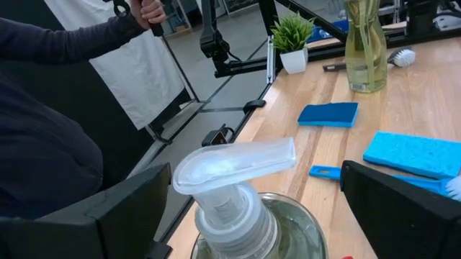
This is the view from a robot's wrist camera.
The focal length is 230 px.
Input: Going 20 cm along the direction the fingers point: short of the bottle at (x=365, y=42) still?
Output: Yes.
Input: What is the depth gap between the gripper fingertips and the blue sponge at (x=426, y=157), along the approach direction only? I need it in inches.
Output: Approx. 7 in.
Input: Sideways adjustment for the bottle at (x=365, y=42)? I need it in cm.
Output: Best guess: 24 cm to the right.
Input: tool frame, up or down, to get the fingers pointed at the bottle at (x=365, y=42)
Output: In the tool frame, pointing straight at the bottle at (x=365, y=42) requires the gripper to move up.
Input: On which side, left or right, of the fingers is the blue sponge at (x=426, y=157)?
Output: For the blue sponge at (x=426, y=157), it's right.
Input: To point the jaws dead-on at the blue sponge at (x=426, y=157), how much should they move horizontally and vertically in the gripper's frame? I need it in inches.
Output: You'd move 10 in to the right and 3 in down.
